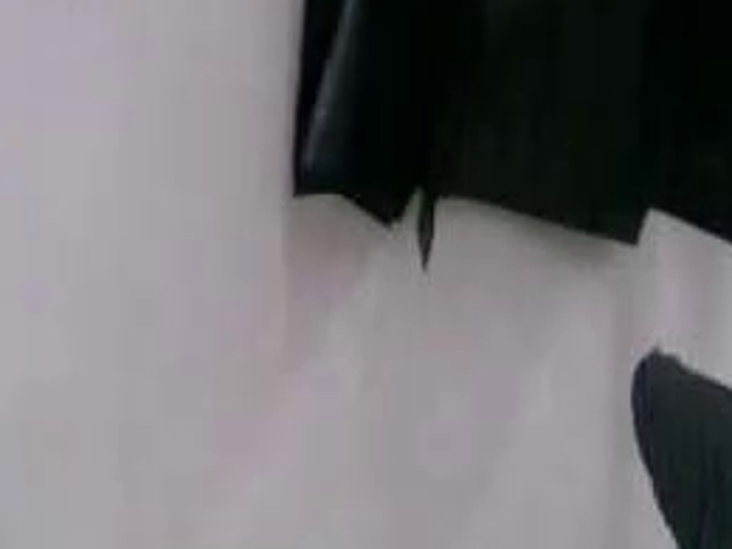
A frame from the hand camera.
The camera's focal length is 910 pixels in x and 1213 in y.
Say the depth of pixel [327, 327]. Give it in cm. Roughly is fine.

51 cm.

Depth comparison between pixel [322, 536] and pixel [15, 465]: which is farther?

Pixel [322, 536].

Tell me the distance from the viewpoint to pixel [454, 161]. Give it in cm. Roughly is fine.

50 cm.

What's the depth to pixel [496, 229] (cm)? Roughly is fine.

54 cm.

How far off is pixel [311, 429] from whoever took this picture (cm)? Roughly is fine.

52 cm.

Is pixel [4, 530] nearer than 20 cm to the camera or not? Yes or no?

No.

